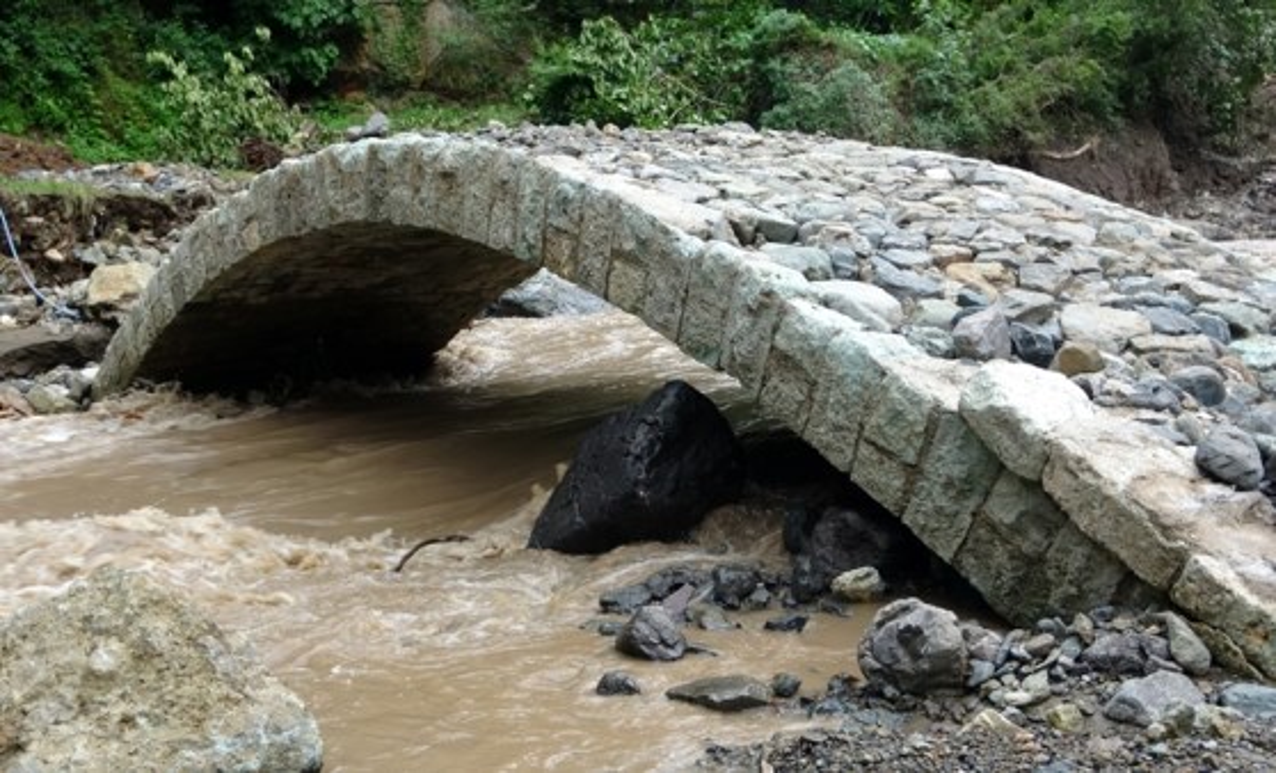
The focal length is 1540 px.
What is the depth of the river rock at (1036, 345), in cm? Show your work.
Endpoints: (1010, 336), (1057, 347)
Physical size ≈ 13.9 cm
Size in the image = √((1057 - 1010)² + (347 - 336)²) = 48 px
Distance from the camera = focal length · physical size / size in the image = 1540 · 13.9 / 48 = 446.0 cm
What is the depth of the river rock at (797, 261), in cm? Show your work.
Endpoints: (765, 243), (832, 277)
Physical size ≈ 24.2 cm
Size in the image = √((832 - 765)² + (277 - 243)²) = 75 px
Distance from the camera = focal length · physical size / size in the image = 1540 · 24.2 / 75 = 496.9 cm
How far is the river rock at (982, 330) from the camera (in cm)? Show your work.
Endpoints: (952, 333), (1011, 333)
Physical size ≈ 16.8 cm
Size in the image = 1011 - 952 = 59 px
Distance from the camera = focal length · physical size / size in the image = 1540 · 16.8 / 59 = 438.5 cm
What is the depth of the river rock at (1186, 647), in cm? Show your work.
Endpoints: (1160, 614), (1208, 671)
Physical size ≈ 16.3 cm
Size in the image = √((1208 - 1160)² + (671 - 614)²) = 75 px
Distance from the camera = focal length · physical size / size in the image = 1540 · 16.3 / 75 = 334.7 cm
